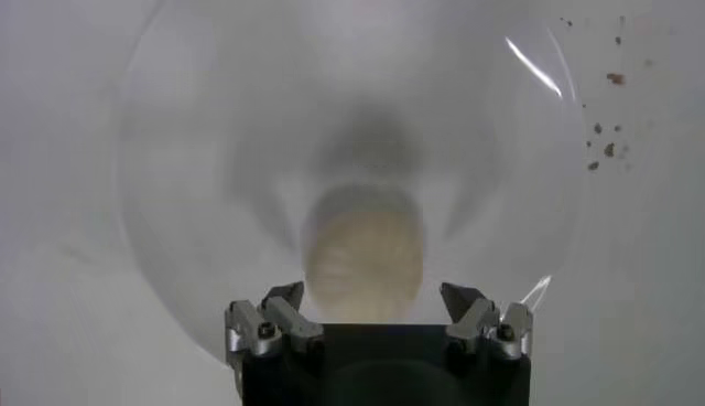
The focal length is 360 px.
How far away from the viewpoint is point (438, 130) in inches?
10.47

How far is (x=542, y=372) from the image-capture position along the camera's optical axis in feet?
0.959

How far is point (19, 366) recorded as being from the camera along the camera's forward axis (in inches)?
9.60

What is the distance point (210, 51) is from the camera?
23.2 cm

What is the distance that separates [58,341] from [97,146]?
137mm

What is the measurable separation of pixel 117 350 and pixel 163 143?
149 mm

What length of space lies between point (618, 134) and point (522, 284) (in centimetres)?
14.4

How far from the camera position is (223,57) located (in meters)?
0.236

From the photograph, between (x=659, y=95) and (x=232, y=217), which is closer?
(x=232, y=217)

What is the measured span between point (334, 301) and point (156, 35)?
0.207 m

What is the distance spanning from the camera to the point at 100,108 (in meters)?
0.242

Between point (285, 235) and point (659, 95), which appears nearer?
point (285, 235)

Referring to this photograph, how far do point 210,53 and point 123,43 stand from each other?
0.064 m

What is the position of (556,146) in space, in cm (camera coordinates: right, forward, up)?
(15.1, 27.1, 4.4)

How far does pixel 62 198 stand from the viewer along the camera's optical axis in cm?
24.2

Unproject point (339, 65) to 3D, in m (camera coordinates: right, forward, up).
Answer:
(-0.012, 0.252, 0.097)

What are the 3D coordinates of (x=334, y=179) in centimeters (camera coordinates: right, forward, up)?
(-1.6, 26.0, 1.8)

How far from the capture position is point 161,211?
23.6cm

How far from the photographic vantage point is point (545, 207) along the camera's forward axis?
279mm

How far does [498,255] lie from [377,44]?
0.181 metres
